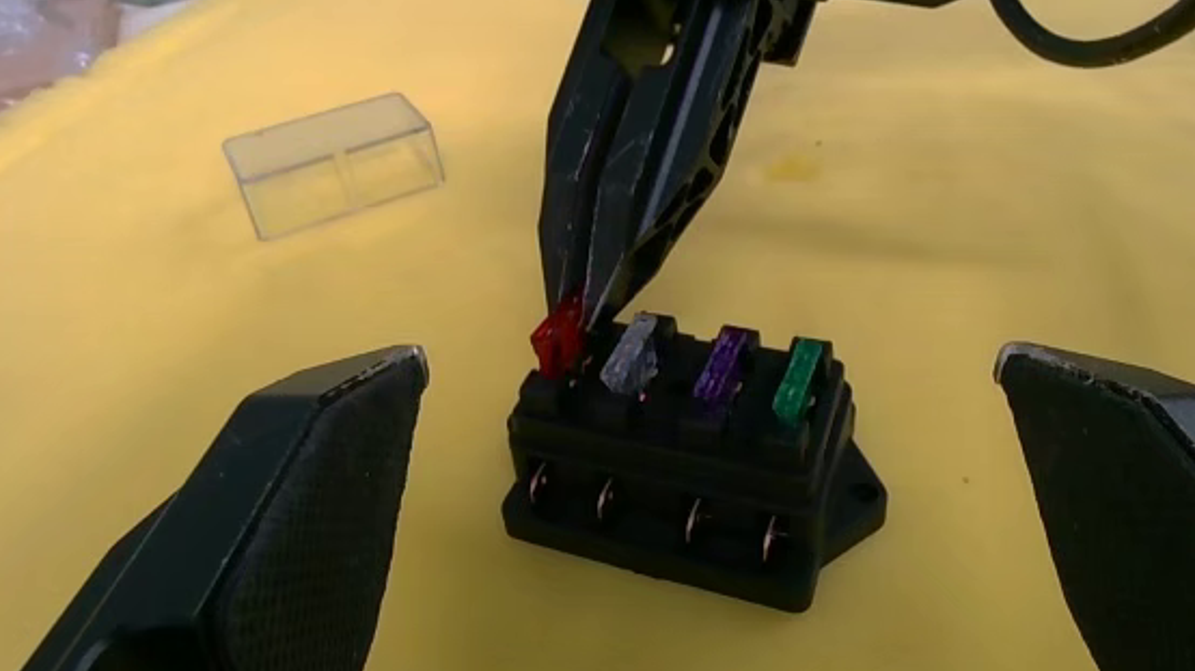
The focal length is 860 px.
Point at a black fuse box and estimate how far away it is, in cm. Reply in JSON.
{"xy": [732, 503], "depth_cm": 15.6}
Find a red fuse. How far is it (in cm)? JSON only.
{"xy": [559, 341], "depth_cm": 16.8}
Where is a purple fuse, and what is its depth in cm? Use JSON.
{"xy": [717, 385], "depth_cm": 15.8}
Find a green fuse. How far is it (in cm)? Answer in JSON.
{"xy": [794, 391], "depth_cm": 15.2}
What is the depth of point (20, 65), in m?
0.435
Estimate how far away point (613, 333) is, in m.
0.176
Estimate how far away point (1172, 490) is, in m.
0.070
